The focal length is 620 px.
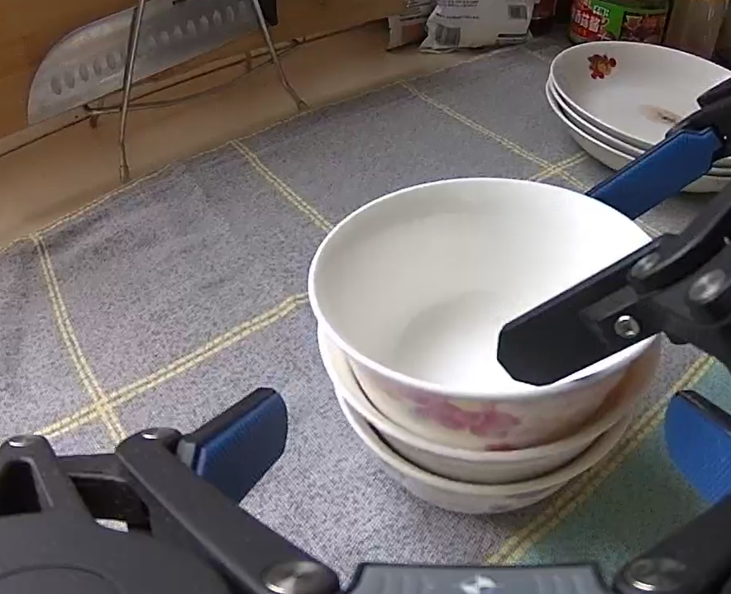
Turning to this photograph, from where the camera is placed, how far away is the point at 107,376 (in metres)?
0.271

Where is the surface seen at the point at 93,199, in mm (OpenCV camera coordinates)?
(-179, -59, 370)

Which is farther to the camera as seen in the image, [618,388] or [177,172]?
[177,172]

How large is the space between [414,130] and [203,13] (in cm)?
17.0

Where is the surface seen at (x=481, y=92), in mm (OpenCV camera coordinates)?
(90, -163, 463)

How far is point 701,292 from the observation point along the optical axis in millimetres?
88

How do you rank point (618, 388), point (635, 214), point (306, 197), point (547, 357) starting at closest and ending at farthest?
point (547, 357) < point (618, 388) < point (635, 214) < point (306, 197)

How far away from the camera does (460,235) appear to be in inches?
8.91

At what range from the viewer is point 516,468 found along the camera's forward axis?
0.553 ft

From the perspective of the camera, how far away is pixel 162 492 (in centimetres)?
8.5

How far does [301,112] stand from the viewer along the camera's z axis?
0.442 metres

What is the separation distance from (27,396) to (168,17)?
24.8cm

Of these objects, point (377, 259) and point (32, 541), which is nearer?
point (32, 541)

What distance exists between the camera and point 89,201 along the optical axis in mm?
373

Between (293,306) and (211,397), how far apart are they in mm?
63

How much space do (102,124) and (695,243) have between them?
45.4 cm

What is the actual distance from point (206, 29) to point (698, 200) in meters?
0.347

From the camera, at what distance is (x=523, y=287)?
8.85 inches

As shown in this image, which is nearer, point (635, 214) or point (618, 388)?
point (618, 388)

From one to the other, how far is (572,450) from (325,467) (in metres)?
0.106

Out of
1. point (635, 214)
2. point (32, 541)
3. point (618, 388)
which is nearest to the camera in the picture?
point (32, 541)

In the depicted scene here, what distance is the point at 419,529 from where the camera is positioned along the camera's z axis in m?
0.218

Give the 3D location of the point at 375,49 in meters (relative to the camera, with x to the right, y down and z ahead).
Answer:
(0.004, -0.224, 0.528)
